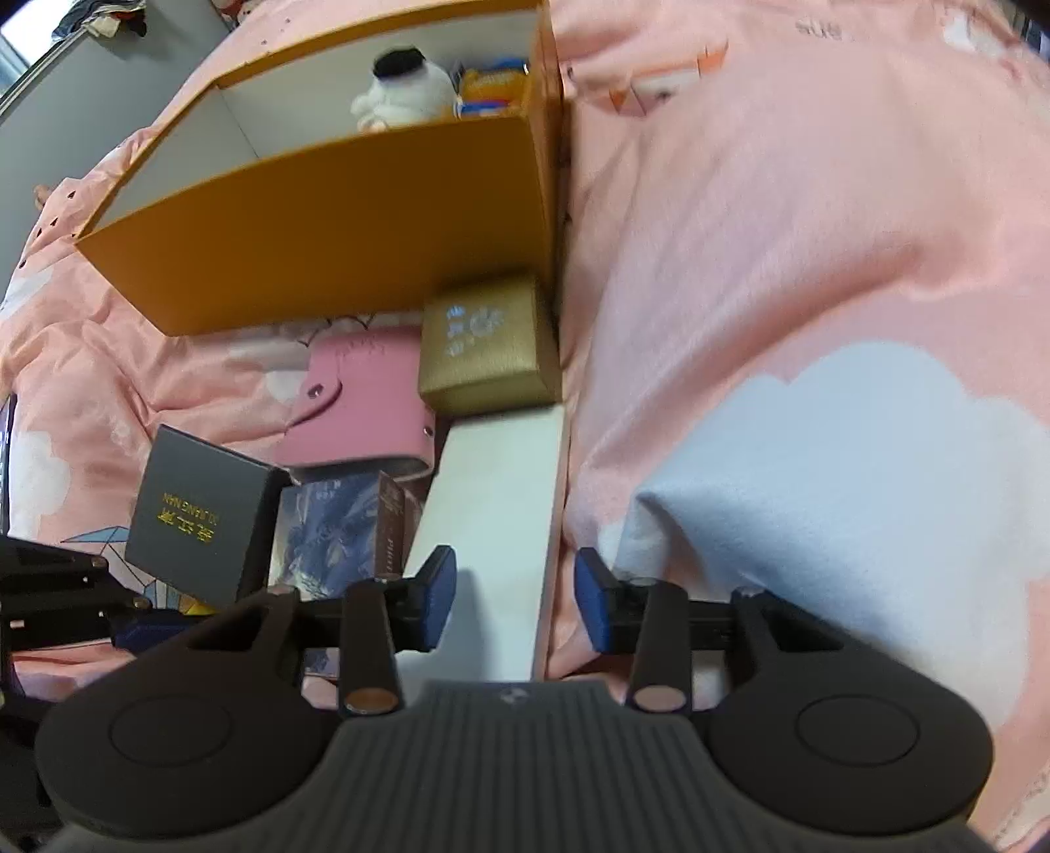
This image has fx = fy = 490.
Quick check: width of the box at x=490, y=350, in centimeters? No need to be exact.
6

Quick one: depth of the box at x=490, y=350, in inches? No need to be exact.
9

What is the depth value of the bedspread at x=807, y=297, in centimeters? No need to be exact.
13

